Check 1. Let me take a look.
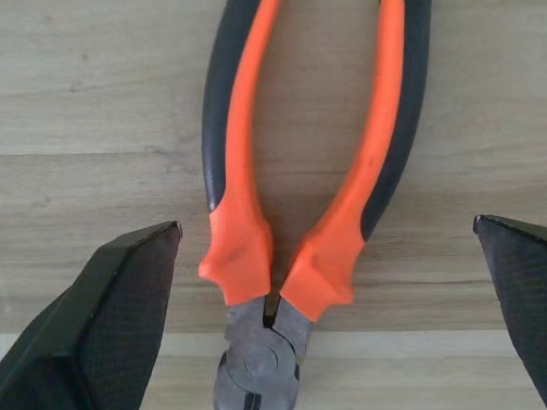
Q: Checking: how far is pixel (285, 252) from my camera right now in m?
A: 0.130 m
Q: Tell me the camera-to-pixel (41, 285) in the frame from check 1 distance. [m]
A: 0.144 m
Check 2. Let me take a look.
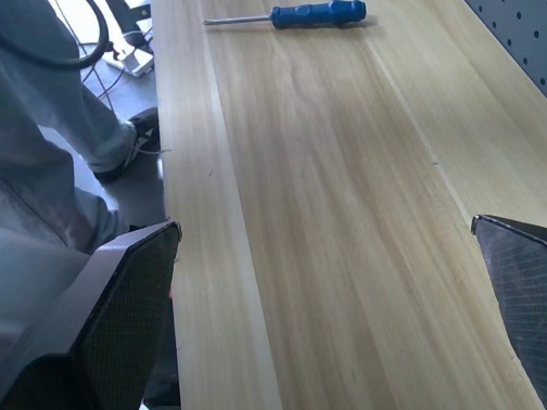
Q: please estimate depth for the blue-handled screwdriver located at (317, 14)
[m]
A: 0.379 m
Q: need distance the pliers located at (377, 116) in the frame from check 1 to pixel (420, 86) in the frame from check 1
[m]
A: 0.014 m
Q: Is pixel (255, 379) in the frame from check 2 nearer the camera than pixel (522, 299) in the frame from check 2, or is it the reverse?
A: Pixel (522, 299) in the frame from check 2
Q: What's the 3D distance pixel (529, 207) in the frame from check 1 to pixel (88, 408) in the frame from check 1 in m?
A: 0.126 m
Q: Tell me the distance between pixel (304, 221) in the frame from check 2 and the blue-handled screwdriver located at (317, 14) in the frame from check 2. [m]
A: 0.206 m
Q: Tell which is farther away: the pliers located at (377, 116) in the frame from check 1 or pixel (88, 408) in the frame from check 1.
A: The pliers located at (377, 116) in the frame from check 1
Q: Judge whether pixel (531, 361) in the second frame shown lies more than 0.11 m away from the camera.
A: No
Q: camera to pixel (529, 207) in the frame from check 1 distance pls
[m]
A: 0.127 m
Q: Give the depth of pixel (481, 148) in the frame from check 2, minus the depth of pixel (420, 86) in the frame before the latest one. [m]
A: 0.183 m
